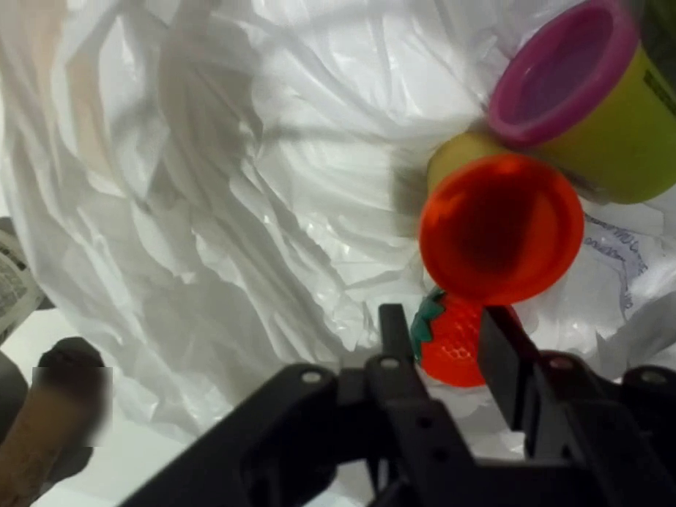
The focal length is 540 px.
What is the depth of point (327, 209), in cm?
22.2
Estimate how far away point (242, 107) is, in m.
0.199
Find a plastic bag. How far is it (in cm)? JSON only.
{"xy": [229, 125], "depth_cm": 19.8}
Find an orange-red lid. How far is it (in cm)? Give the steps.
Pixel: (502, 211)
Opposite edges: (420, 250), (581, 209)
Apparent size = sqrt((581 - 420)^2 + (250 - 209)^2) = 166 px
True size ≈ 5.0 cm
Depth = focal length * true size / apparent size = 540 * 5.0 / 166 = 16.3 cm
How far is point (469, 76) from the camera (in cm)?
19.5
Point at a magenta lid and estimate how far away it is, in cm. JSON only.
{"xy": [565, 72], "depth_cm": 16.6}
